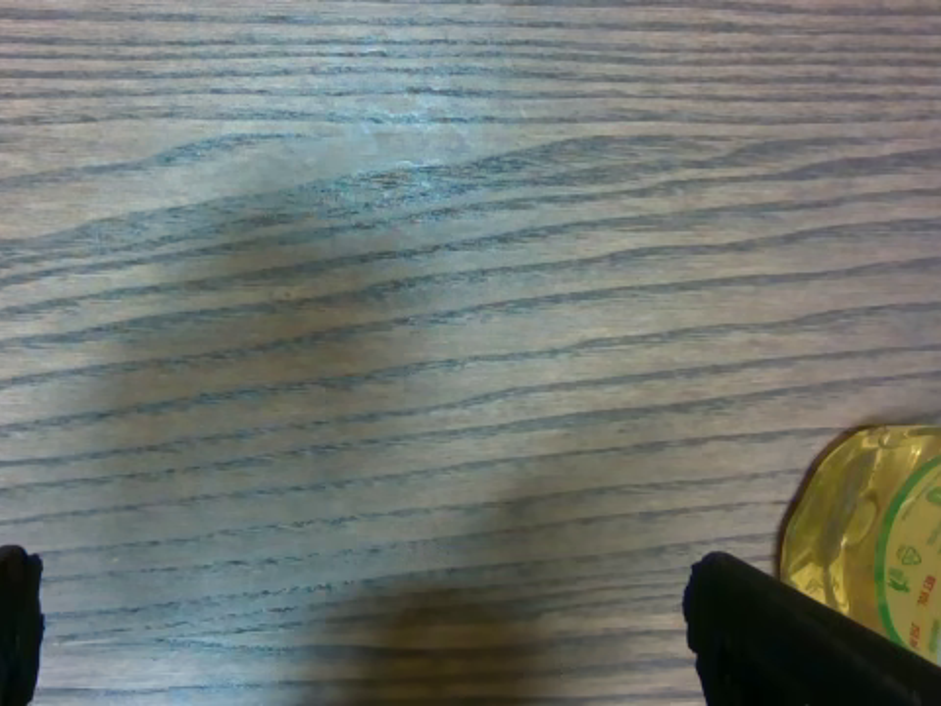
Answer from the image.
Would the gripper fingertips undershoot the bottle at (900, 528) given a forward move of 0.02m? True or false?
true
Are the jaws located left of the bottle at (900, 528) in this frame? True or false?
true
